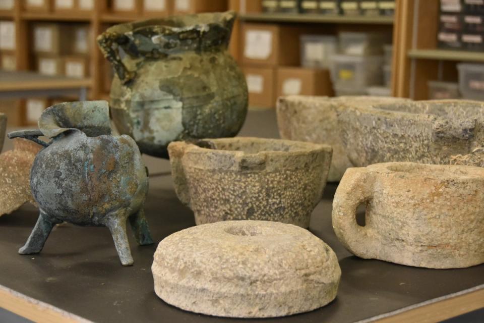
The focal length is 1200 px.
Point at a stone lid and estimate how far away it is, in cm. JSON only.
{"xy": [245, 269], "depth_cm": 149.3}
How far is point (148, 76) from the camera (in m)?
2.08
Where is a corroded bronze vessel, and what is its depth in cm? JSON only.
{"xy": [85, 176], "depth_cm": 167.3}
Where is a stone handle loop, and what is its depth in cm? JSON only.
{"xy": [349, 207], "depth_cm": 169.4}
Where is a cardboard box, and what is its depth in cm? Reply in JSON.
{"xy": [270, 44], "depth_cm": 444.6}
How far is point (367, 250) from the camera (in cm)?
171.2
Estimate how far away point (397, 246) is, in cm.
169.3
